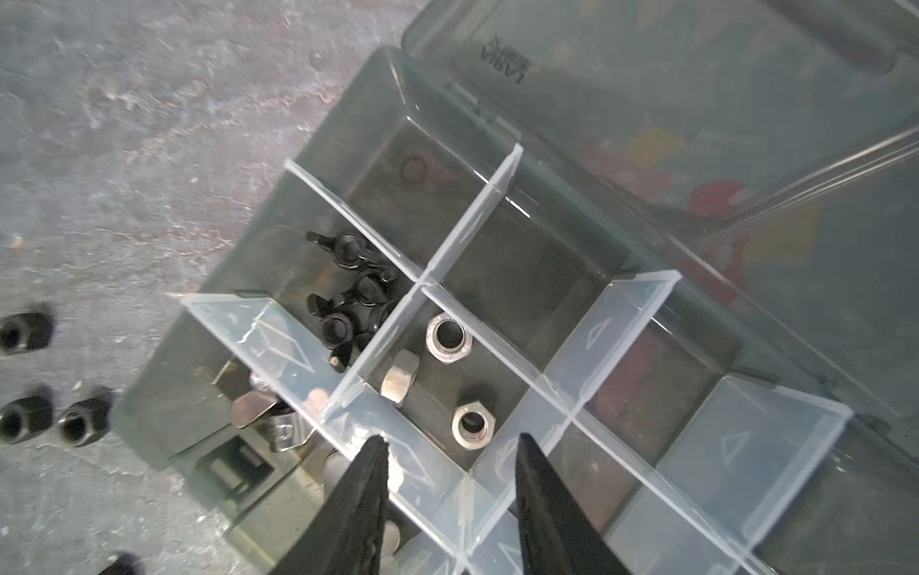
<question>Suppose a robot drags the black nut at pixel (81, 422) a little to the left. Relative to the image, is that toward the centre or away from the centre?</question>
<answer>away from the centre</answer>
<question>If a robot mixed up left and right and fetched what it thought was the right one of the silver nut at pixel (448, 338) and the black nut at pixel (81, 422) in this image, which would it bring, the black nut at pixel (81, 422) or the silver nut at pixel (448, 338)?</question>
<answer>the black nut</answer>
